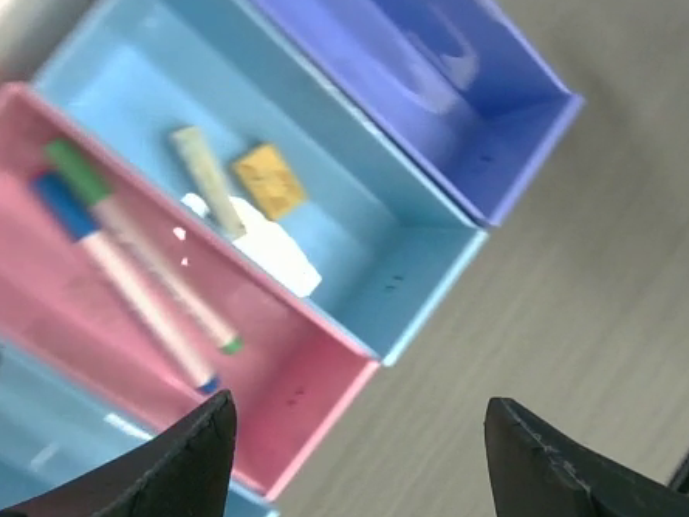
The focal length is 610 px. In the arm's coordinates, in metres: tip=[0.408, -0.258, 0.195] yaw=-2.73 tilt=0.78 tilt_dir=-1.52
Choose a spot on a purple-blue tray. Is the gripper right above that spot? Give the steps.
Purple-blue tray: pixel (406, 33)
Going straight down, the gripper lands at: (256, 311)
Gap right in the image ~ 0.079 m
Gap up in the image ~ 0.140 m
Image right, in the arm's axes = (cos(yaw), sin(yaw)) = (cos(-2.73), sin(-2.73)) = (-0.916, -0.400)
Image up, in the arm's axes = (-sin(yaw), cos(yaw)) = (0.400, -0.916)
Move = gap right * image right + gap up * image up = 0.079 * (-0.916, -0.400) + 0.140 * (0.400, -0.916) = (-0.016, -0.160) m
New position = tip + move = (0.408, -0.258) + (-0.016, -0.160) = (0.392, -0.418) m
Length of the move = sqrt((-0.016)**2 + (-0.160)**2) = 0.161 m
Lined up (within 0.02 m)? 0.161 >= 0.02, so no
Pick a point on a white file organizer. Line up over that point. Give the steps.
White file organizer: pixel (3, 20)
Going straight down, the gripper lands at: (256, 311)
Gap right in the image ~ -0.088 m
Gap up in the image ~ 0.106 m
Image right, in the arm's axes = (cos(yaw), sin(yaw)) = (cos(-2.73), sin(-2.73)) = (-0.916, -0.400)
Image up, in the arm's axes = (-sin(yaw), cos(yaw)) = (0.400, -0.916)
Move = gap right * image right + gap up * image up = -0.088 * (-0.916, -0.400) + 0.106 * (0.400, -0.916) = (0.123, -0.062) m
New position = tip + move = (0.408, -0.258) + (0.123, -0.062) = (0.531, -0.320) m
Length of the move = sqrt(0.123**2 + (-0.062)**2) = 0.138 m
Lined up before moving (within 0.02 m)? 0.138 >= 0.02, so no
